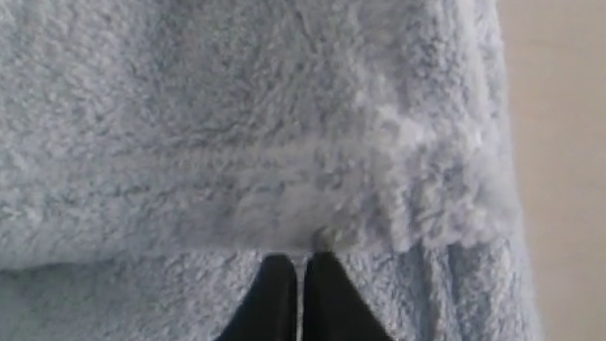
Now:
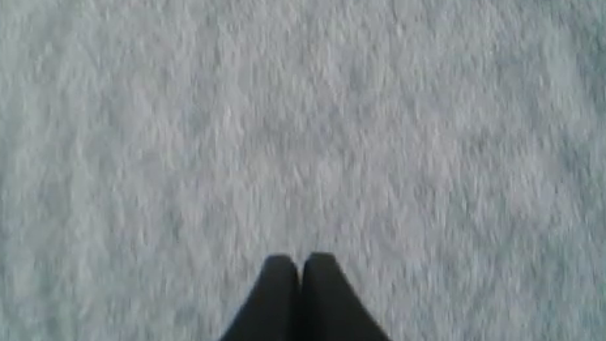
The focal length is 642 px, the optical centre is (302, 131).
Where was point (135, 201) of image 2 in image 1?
out of view
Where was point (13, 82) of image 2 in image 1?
out of view
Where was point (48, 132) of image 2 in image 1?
out of view
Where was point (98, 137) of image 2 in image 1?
out of view
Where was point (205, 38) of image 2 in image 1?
out of view
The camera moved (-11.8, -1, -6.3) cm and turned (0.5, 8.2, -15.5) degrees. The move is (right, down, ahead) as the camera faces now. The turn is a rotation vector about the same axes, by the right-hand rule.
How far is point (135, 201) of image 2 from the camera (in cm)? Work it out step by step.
In image 1: out of view, so can't triangulate
Depth ≈ 20.4 cm
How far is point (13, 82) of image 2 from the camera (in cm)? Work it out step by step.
In image 1: out of view, so can't triangulate
Depth ≈ 20.7 cm
